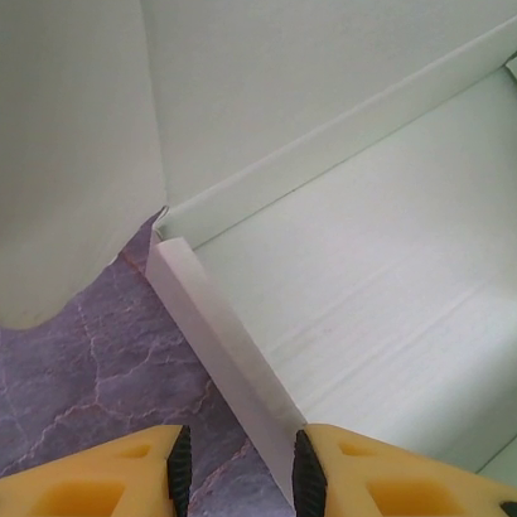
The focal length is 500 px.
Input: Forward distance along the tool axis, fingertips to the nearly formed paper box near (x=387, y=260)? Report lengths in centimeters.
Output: 7 cm
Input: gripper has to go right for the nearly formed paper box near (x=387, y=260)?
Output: Yes
